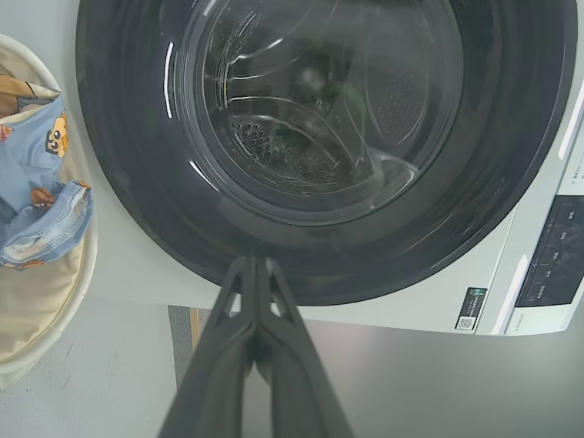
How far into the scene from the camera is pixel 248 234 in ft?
1.469

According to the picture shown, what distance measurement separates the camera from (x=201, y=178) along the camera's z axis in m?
0.443

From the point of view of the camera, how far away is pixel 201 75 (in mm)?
407

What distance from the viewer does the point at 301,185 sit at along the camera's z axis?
456 millimetres

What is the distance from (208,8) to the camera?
37.3 cm

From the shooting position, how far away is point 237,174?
45.7 centimetres

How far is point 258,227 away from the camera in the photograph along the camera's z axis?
17.73 inches

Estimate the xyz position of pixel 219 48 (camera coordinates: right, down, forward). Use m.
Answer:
(-0.078, -0.182, 0.400)

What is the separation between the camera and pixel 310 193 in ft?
1.491

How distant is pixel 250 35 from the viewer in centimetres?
39.9
